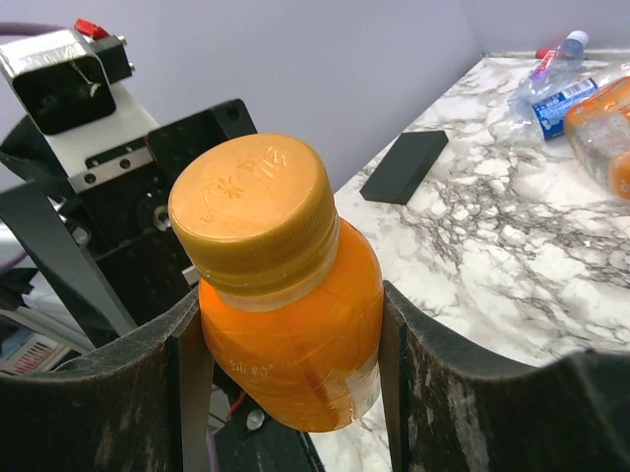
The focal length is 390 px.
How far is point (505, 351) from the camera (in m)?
0.412
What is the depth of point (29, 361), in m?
2.188
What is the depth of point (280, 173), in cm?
8.9
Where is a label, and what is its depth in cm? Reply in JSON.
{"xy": [549, 110], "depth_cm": 53.0}
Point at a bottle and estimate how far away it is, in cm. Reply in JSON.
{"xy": [291, 282], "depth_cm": 9.3}
